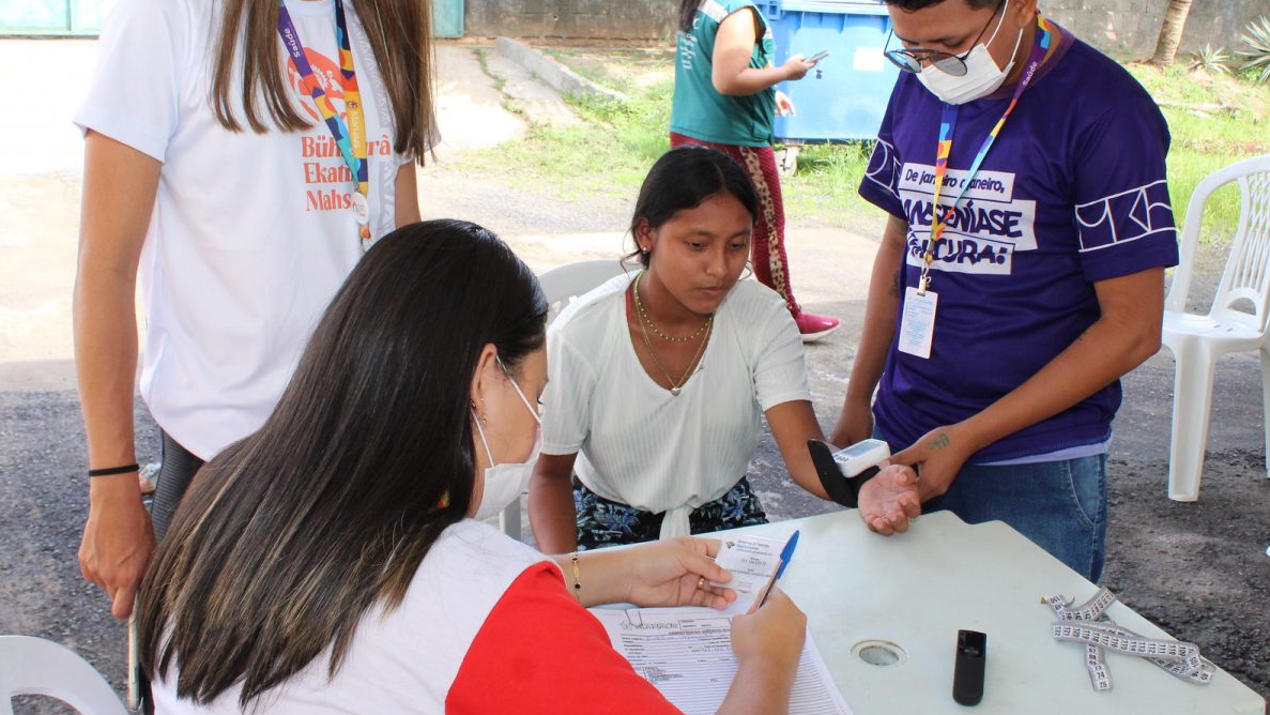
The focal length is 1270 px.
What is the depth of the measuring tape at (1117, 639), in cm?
165.8
